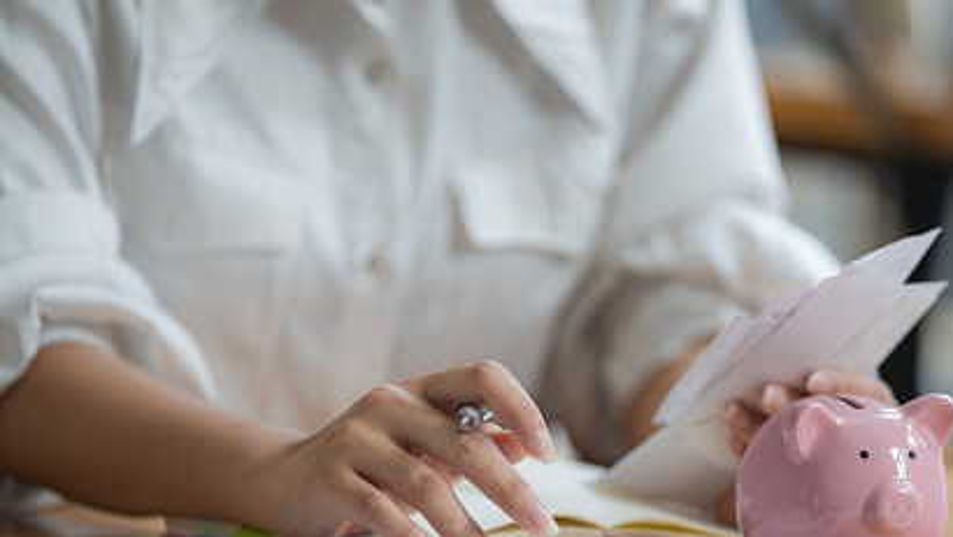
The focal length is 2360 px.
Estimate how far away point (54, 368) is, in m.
1.18
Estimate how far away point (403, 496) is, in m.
0.97
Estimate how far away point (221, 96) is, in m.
1.34
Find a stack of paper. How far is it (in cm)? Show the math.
Position in the image: (782, 359)
Endpoints: (617, 489), (937, 233)
Size in pixels = sqrt((937 - 617)^2 + (489 - 233)^2) = 410 px
Real size: about 18.1 cm
Distance = focal length * real size / size in pixels = 2360 * 18.1 / 410 = 104.2 cm
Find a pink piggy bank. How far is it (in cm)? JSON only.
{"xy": [847, 496], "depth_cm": 95.5}
